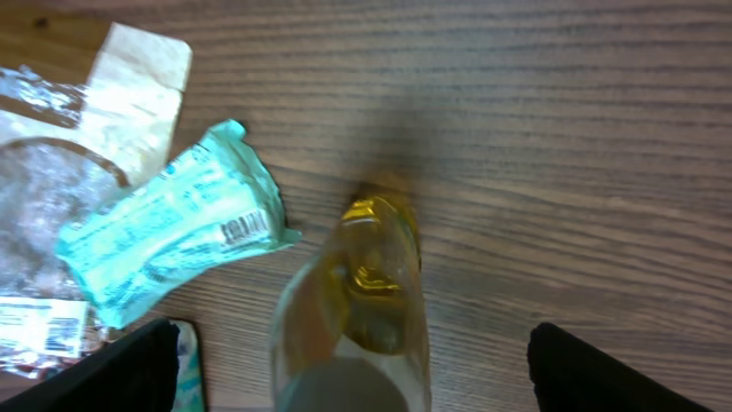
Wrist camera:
For 'the gripper does not have the teal packet at (x=199, y=221) on its ___ side' to be inaccurate in the camera view, which word goes in the blank, right or left? Return JSON. -> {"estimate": "left"}
Does the teal packet at (x=199, y=221) fall inside the right half of the frame? Return JSON. -> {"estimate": "no"}
